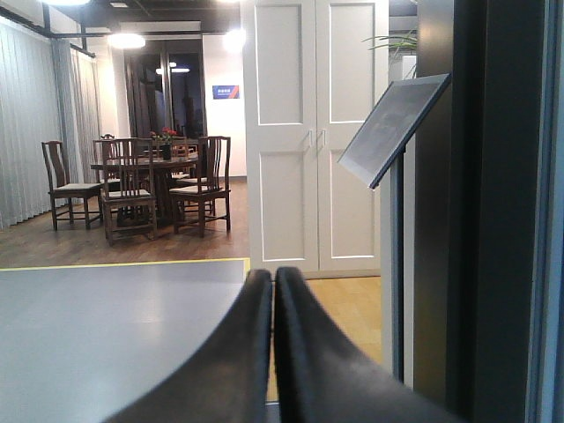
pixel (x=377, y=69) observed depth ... 279 cm
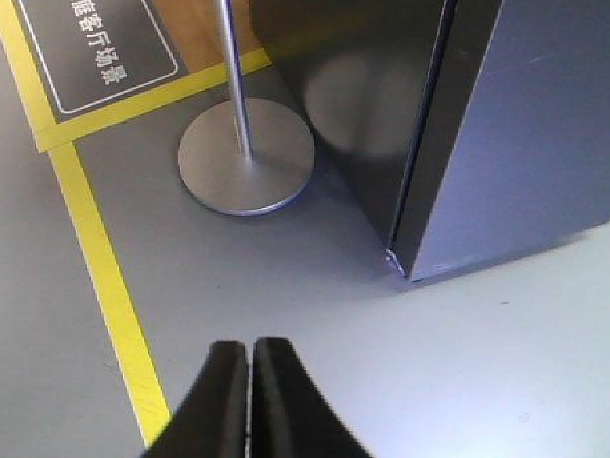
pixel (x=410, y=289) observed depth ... 117 cm
